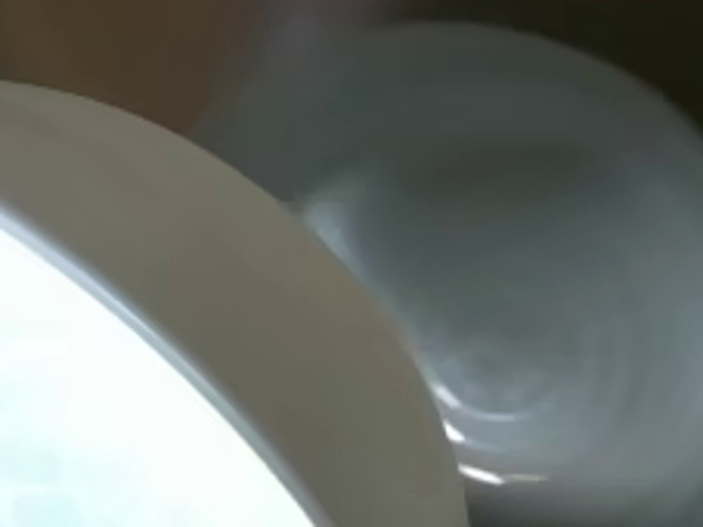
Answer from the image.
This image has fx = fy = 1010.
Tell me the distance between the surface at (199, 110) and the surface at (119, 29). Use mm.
29 mm or so.
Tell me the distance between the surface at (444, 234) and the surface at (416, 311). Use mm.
18 mm or so.
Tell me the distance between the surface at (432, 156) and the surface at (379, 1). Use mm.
35 mm or so.
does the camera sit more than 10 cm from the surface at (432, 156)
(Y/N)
Y
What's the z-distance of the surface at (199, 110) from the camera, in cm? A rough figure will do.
About 24 cm.
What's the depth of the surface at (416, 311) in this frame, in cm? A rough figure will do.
22 cm.
